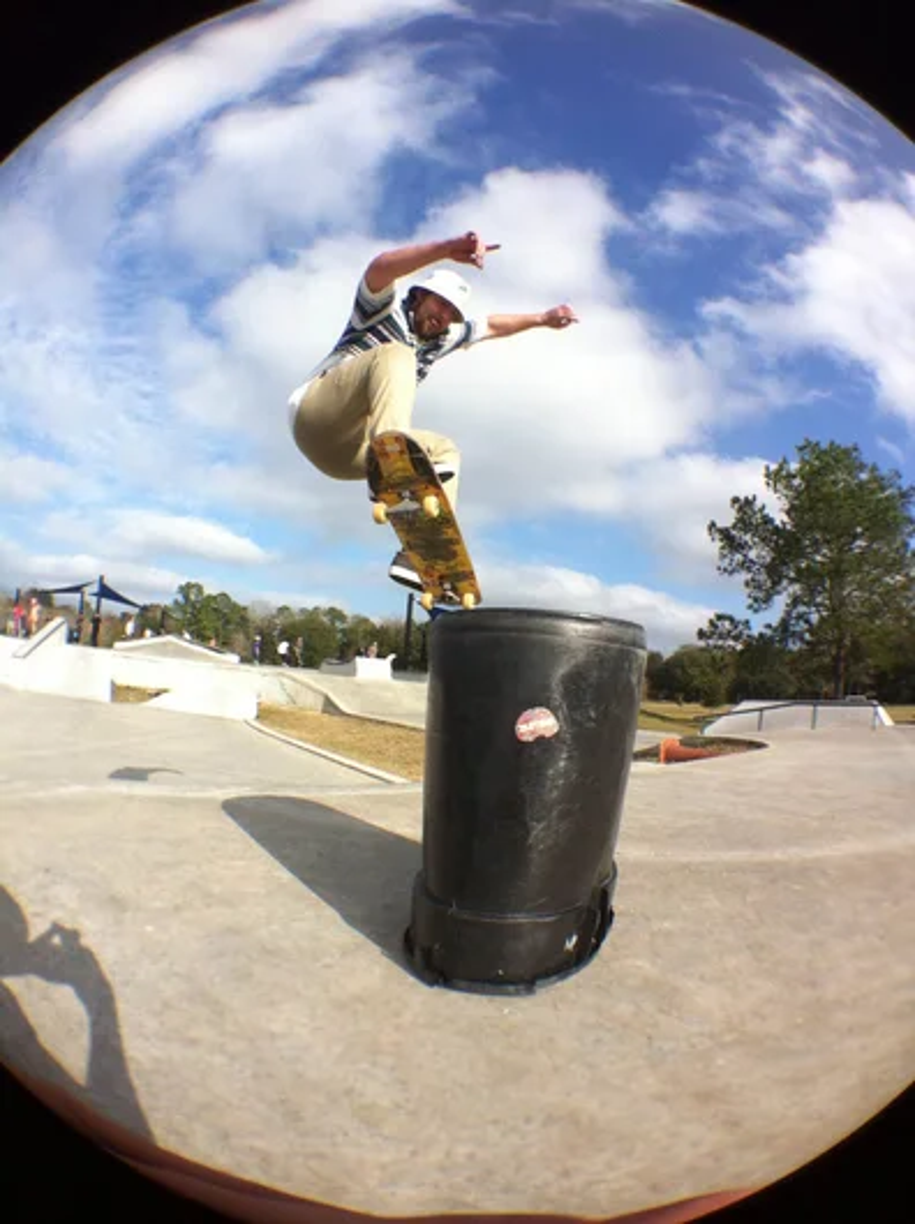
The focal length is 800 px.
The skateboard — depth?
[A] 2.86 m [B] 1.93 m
A
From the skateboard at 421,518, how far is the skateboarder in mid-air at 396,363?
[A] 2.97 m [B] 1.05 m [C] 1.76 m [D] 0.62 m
D
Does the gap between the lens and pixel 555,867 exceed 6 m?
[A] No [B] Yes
A
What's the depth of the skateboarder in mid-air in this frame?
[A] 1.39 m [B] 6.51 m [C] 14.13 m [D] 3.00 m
D
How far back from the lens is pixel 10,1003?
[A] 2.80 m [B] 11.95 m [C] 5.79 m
A
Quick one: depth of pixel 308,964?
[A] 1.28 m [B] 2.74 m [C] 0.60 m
B
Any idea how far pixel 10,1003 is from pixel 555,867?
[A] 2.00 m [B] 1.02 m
A
